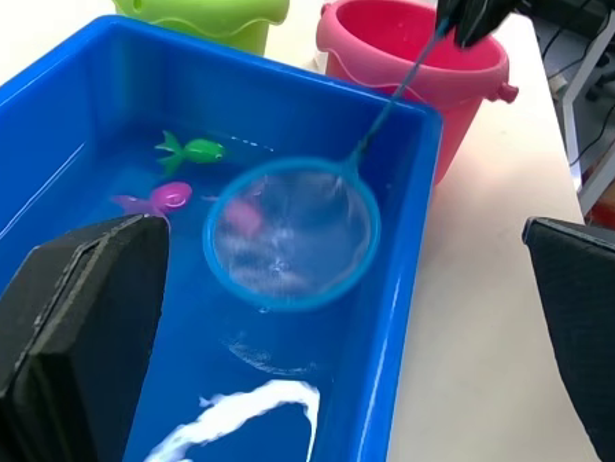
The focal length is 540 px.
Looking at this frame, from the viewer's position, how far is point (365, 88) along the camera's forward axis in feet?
0.857

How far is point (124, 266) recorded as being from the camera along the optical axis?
0.072 metres

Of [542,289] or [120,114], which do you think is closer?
[542,289]

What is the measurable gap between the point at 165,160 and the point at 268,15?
0.327ft

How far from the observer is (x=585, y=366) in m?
0.075

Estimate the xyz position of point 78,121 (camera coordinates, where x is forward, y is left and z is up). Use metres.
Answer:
(0.267, 0.112, 0.053)

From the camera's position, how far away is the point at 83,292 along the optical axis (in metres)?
0.063

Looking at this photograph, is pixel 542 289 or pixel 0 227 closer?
pixel 542 289

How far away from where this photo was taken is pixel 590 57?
5.093ft

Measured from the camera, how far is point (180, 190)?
10.78 inches

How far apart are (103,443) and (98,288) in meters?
0.020

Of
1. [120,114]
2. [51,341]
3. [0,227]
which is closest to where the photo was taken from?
[51,341]

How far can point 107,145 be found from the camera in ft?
0.954

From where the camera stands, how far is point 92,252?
0.228 ft

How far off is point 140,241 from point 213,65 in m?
0.217

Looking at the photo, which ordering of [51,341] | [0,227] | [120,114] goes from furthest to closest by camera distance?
[120,114]
[0,227]
[51,341]

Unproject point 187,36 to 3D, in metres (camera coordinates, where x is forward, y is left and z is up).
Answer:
(0.283, 0.062, 0.100)

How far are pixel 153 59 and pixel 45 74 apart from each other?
0.065 meters

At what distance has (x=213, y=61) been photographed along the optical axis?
277 millimetres

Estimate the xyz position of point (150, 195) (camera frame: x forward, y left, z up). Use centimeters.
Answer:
(27.0, 7.8, 1.7)

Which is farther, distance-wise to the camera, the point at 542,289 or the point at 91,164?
the point at 91,164

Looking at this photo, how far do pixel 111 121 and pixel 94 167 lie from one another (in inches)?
1.19
